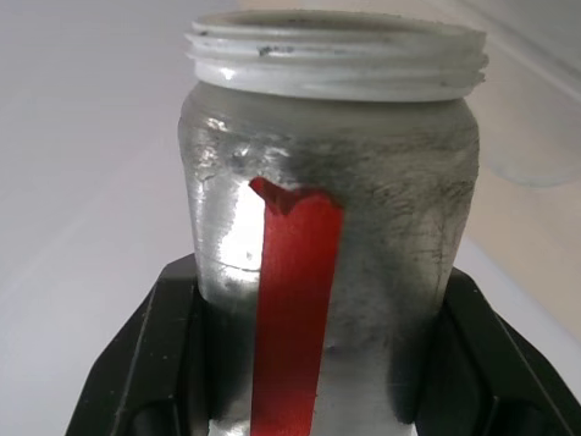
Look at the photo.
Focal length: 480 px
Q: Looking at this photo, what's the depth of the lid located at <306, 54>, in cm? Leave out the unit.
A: 5.7
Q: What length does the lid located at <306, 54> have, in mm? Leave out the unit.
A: 38
